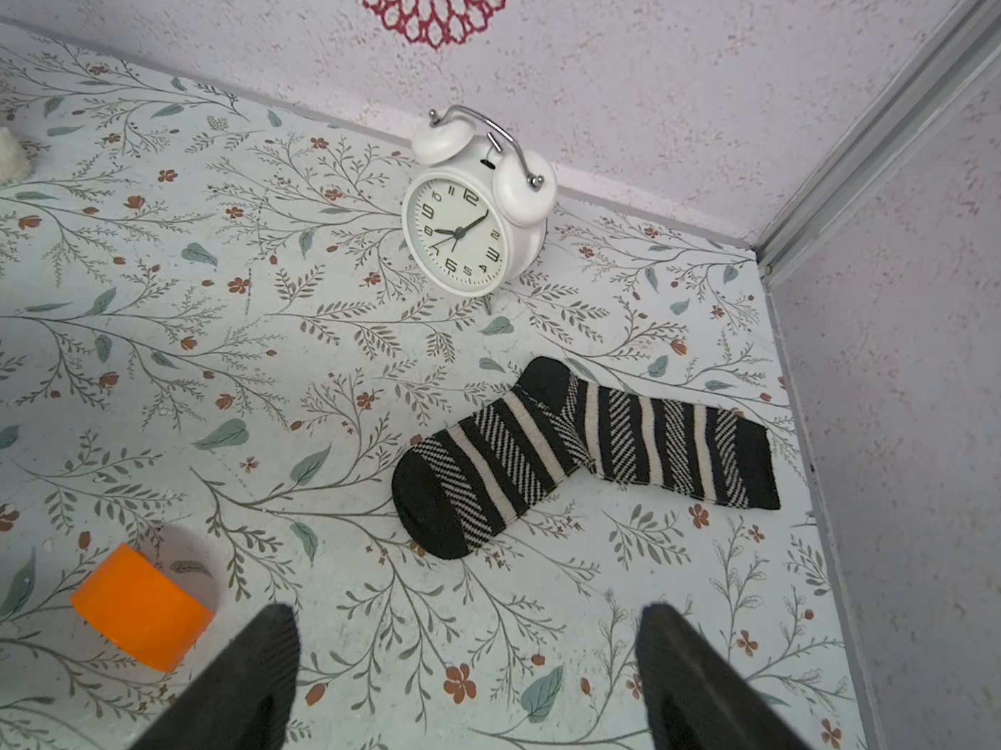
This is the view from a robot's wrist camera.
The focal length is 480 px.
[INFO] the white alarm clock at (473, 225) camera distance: 372 millimeters
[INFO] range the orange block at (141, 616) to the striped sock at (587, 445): 293 millimeters
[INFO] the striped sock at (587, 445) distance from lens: 369 millimeters
